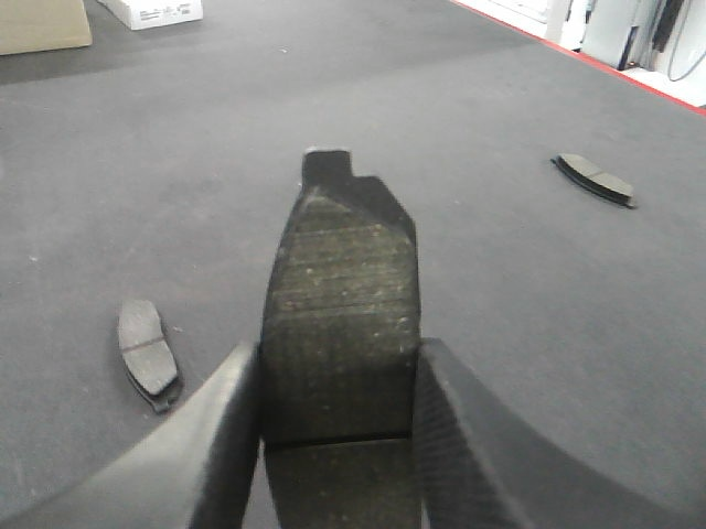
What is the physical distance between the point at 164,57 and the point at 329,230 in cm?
88.9

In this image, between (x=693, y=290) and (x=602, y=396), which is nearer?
(x=602, y=396)

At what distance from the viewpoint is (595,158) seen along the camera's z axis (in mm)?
694

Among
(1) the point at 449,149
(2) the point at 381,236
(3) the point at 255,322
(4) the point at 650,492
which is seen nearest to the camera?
(2) the point at 381,236

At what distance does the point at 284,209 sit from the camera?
1.922 feet

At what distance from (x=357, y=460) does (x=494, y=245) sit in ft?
1.492

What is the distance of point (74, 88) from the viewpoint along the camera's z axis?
0.804 m

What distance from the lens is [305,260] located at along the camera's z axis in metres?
0.123

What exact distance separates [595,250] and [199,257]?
394 millimetres

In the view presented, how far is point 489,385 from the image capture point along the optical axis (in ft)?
1.383

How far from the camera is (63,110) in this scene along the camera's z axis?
0.749 meters

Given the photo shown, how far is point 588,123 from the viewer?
770 millimetres

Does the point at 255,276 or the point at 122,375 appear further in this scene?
the point at 255,276

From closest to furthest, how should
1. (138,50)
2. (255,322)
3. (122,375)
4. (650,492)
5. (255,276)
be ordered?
(650,492)
(122,375)
(255,322)
(255,276)
(138,50)

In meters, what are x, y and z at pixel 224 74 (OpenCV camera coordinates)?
(-0.182, -0.266, 0.864)

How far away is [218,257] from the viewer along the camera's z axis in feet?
1.714

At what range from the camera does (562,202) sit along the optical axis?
2.017ft

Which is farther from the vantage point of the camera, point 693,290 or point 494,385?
point 693,290

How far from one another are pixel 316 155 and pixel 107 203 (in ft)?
1.677

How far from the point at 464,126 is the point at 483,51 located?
1.007 ft

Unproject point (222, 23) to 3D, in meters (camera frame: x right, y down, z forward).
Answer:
(-0.225, -0.420, 1.049)

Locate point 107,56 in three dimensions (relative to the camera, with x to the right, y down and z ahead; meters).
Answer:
(-0.381, -0.305, 0.899)
